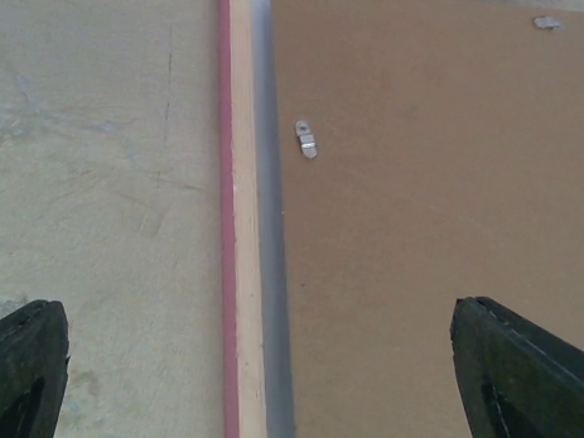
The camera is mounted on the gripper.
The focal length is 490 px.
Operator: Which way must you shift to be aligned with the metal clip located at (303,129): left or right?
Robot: Right.
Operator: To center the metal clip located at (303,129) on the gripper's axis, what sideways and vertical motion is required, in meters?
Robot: Right by 0.026 meters; down by 0.038 meters.
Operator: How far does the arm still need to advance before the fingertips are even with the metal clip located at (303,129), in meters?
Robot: 0.189 meters.
